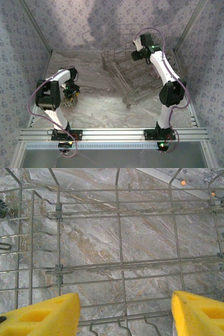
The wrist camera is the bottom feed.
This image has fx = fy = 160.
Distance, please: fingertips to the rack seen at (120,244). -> That's about 218 millimeters.
